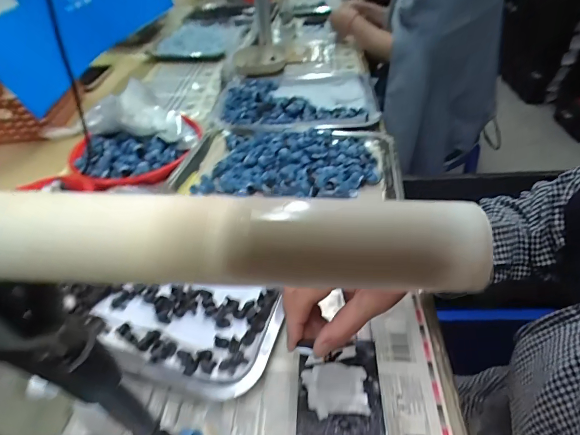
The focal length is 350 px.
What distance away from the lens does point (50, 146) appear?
28.72 inches

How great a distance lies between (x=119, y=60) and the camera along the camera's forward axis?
3.717 ft

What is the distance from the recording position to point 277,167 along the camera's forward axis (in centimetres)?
55.8

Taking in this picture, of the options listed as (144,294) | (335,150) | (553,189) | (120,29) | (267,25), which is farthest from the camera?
(120,29)

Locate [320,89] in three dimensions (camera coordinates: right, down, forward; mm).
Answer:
(76, -318, 867)

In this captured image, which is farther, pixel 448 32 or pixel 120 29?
pixel 120 29

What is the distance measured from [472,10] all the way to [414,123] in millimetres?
287

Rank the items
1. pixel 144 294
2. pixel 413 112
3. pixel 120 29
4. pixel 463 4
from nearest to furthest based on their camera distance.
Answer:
1. pixel 144 294
2. pixel 463 4
3. pixel 413 112
4. pixel 120 29

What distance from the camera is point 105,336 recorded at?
39.0 centimetres

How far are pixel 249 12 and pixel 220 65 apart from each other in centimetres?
64.0

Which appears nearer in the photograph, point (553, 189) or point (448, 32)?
point (553, 189)

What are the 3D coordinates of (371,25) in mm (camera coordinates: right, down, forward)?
(235, -556, 1008)

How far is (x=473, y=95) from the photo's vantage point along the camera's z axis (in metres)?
0.962

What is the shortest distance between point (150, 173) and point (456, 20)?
79.4 cm

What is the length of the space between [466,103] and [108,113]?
89.5cm

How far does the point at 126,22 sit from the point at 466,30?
1.080 meters

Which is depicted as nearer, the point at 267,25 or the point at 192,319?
the point at 192,319

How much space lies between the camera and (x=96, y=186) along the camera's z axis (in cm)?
56.8

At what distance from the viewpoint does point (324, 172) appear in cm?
55.0

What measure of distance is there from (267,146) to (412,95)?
0.523m

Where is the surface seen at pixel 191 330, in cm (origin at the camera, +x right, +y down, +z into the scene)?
(-11.2, 12.7, 39.3)

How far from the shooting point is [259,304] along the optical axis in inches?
16.16

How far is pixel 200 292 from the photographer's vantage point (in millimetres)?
424
